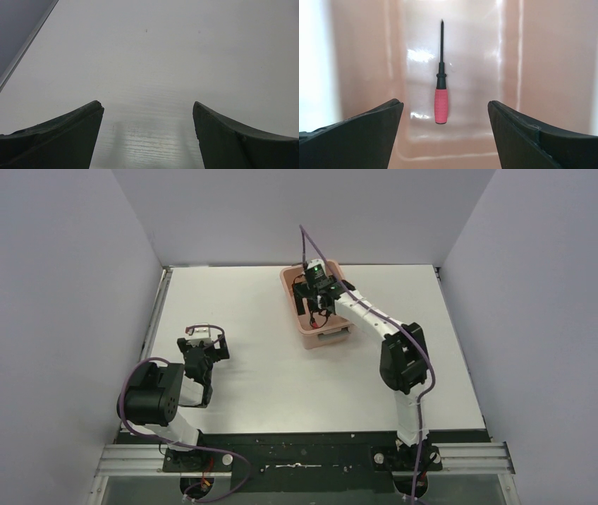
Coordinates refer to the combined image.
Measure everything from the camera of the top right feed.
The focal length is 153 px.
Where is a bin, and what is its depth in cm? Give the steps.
Pixel: (546, 70)
Opposite edges: (339, 84), (593, 84)
Apparent size = 593 - 339 = 254 px
Real size: about 32.1 cm
Distance = focal length * real size / apparent size = 153 * 32.1 / 254 = 19.3 cm
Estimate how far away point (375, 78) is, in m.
0.24
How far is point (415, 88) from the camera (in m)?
0.24
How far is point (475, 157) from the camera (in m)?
0.23
